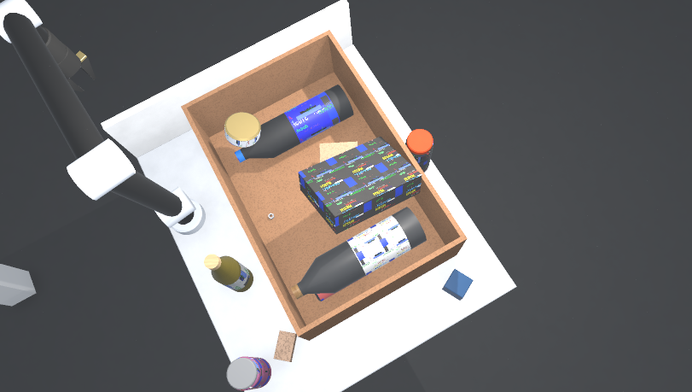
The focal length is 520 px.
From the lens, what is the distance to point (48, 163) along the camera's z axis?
2328 millimetres

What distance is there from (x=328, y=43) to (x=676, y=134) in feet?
5.50

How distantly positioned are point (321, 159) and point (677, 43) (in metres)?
1.94

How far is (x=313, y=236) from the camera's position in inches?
50.24

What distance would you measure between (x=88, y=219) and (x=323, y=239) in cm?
142.2

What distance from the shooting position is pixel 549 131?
2214mm

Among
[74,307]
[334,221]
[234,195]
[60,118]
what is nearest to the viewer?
[60,118]

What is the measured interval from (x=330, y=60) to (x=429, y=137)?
14.27 inches

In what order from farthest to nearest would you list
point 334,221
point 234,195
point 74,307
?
point 74,307 → point 234,195 → point 334,221

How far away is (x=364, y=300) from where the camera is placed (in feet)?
3.56

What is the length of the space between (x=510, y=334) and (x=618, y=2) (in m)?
1.60

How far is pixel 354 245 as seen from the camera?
1.12 metres

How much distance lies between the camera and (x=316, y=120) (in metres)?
1.29

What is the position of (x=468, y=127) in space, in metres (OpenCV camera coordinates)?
(0.527, -0.295, 2.246)

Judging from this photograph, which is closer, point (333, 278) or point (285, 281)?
point (333, 278)

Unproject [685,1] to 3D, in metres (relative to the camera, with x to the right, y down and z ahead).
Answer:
(1.547, -0.886, 2.368)

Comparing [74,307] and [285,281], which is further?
[74,307]

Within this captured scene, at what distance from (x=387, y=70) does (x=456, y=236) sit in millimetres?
1407

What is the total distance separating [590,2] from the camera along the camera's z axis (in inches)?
94.44

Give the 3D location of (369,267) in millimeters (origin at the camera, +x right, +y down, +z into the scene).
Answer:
(52, 155, 1123)

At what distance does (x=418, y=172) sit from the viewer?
1.12 meters

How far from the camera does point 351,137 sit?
135.3 centimetres
